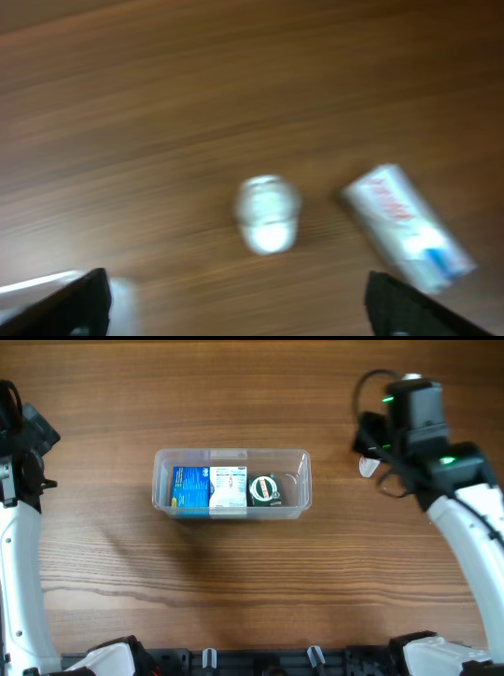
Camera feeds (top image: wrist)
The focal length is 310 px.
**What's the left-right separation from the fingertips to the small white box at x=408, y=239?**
Right: 154 millimeters

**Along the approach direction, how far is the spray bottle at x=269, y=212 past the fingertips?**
115 millimeters

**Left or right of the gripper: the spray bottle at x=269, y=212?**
Right

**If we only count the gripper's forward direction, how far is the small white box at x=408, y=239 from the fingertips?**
170 millimeters

